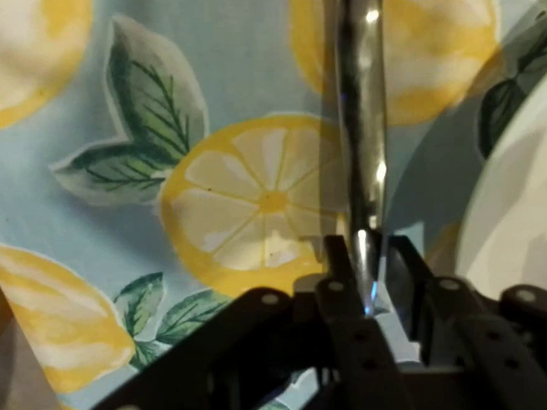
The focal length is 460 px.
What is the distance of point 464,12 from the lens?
151mm

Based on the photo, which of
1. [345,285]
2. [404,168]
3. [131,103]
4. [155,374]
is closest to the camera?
[155,374]

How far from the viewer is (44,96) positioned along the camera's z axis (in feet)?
0.48

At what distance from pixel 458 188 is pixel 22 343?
3.654 feet

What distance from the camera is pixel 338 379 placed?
0.281 ft

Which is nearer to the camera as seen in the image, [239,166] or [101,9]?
[101,9]

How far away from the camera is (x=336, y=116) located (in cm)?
15.9

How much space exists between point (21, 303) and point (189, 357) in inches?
4.16

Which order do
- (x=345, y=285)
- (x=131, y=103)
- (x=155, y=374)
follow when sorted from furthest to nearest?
(x=131, y=103)
(x=345, y=285)
(x=155, y=374)

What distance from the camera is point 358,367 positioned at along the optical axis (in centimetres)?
8.7

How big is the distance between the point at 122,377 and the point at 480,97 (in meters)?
0.18

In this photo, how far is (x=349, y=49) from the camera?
0.14 m

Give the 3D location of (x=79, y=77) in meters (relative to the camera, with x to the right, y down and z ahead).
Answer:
(-0.060, -0.039, 0.145)

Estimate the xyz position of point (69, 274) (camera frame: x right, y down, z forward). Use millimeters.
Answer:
(-74, 25, 169)

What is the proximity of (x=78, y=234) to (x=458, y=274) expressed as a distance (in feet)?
0.45

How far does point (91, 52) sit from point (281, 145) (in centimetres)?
6.6

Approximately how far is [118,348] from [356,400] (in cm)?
13.3

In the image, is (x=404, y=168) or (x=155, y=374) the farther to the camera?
(x=404, y=168)

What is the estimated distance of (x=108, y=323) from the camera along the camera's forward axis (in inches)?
7.03

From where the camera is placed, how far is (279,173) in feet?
0.54

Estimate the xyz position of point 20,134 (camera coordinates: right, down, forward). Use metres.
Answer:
(-0.080, -0.022, 0.149)

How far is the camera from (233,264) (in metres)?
0.17

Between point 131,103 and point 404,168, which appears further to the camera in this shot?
point 404,168
